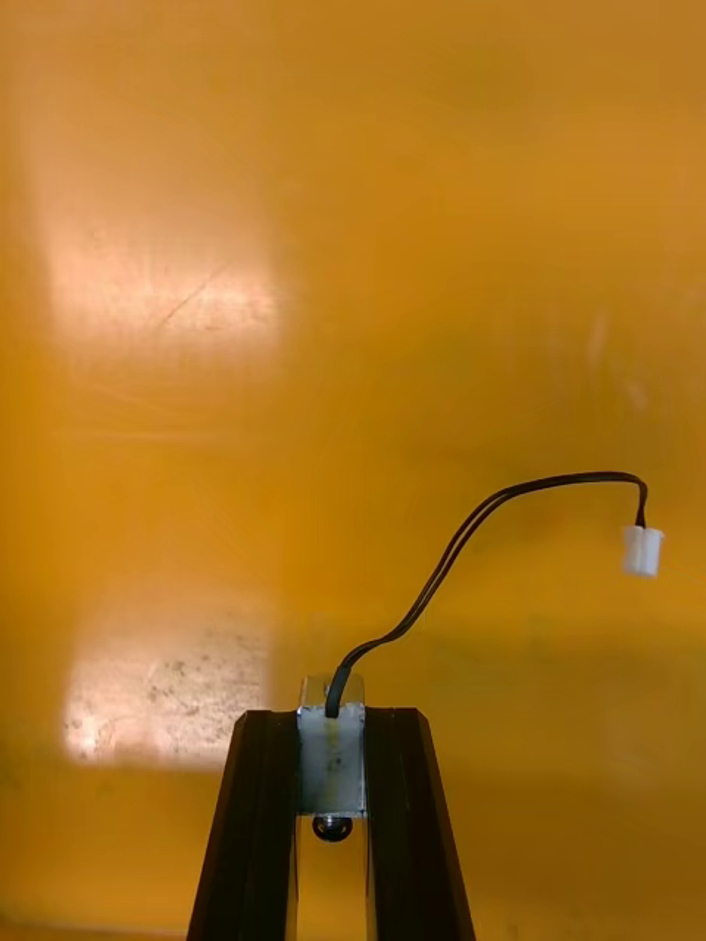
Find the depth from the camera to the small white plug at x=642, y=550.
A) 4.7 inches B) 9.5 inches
A
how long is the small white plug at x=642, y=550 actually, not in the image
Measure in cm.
1.0 centimetres
